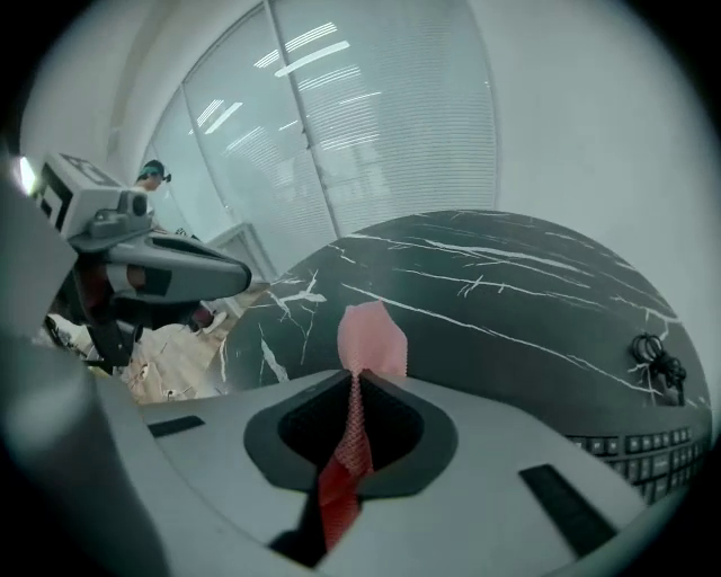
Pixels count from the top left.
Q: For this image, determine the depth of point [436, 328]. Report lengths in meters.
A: 0.163 m.
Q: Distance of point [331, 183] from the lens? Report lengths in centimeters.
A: 100.0 cm.
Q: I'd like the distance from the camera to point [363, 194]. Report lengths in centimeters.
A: 100.4 cm.
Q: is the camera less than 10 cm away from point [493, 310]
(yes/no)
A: No.
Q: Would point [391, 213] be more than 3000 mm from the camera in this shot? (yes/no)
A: No.
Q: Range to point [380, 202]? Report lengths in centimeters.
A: 101.0 cm.
